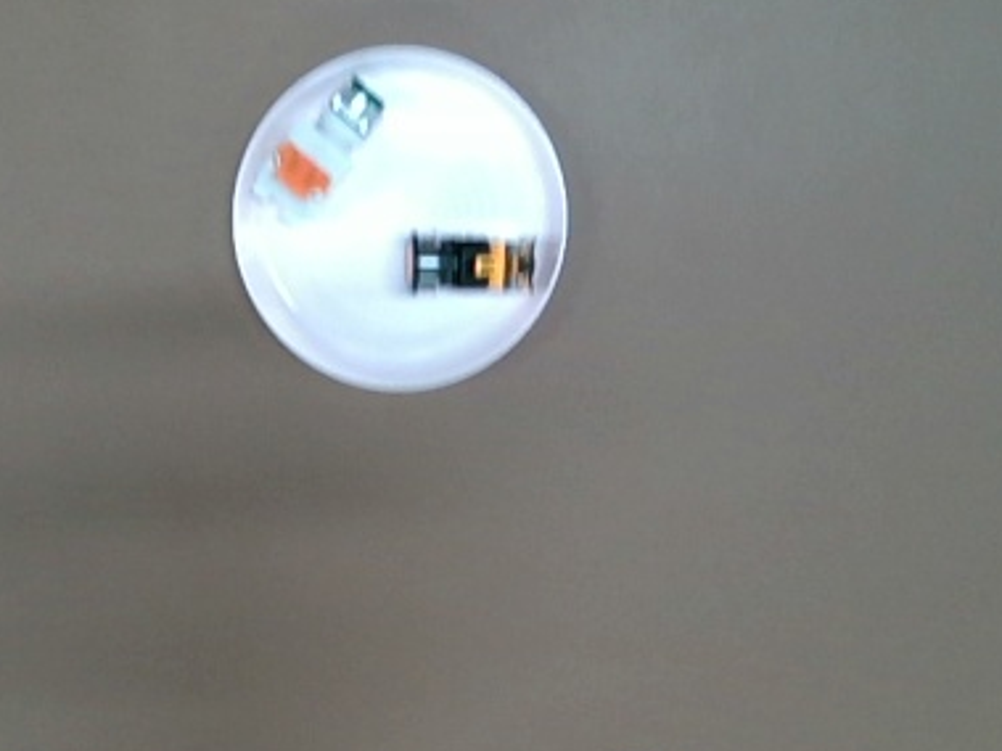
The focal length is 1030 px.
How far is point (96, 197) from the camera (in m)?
0.589
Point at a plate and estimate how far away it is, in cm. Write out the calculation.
Position in the image: (453, 165)
Edge pixels: (399, 48), (399, 390)
Size in pixels = 390 − 48 = 342 px
True size ≈ 18.7 cm
Depth = focal length × true size / size in pixels = 1030 × 18.7 / 342 = 56.3 cm
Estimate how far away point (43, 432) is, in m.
0.623
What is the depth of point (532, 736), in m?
0.646
